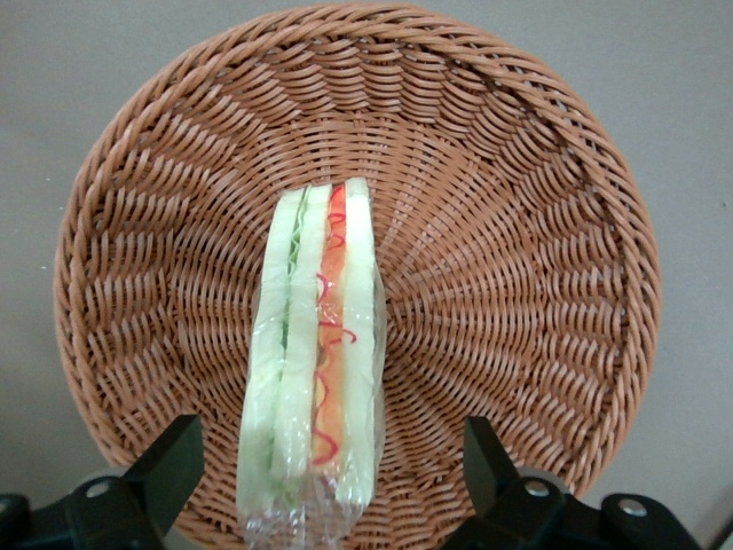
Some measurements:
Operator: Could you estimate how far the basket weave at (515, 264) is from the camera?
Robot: ~248 mm
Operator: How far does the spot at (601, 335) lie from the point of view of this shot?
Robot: ~223 mm
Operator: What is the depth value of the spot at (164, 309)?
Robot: ~257 mm
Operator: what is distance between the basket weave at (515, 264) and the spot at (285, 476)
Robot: ~166 mm
